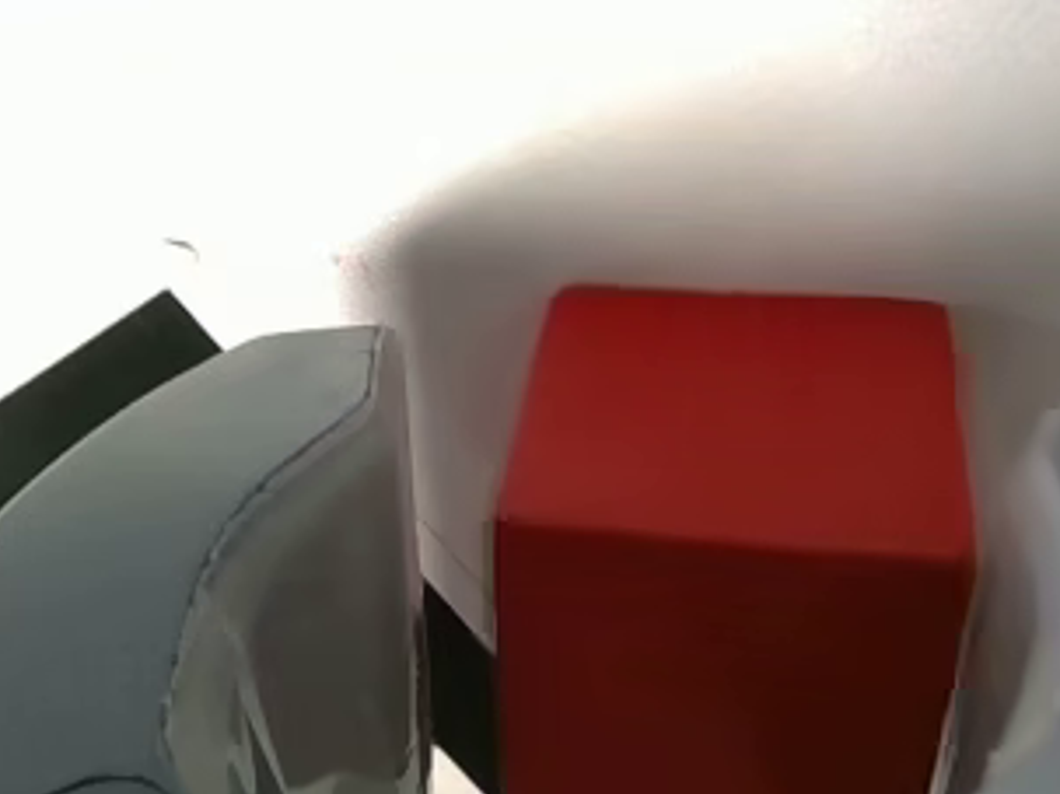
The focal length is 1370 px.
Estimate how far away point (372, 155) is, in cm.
14.3
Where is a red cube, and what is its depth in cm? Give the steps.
Position in the image: (732, 508)
Endpoints: (494, 562), (969, 581)
Span in pixels = sqrt((969 - 494)^2 + (581 - 562)^2) = 475 px
Real span ≈ 3.8 cm
Depth = focal length * real span / span in pixels = 1370 * 3.8 / 475 = 11.0 cm
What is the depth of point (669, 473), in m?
0.119
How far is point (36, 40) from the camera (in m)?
0.144
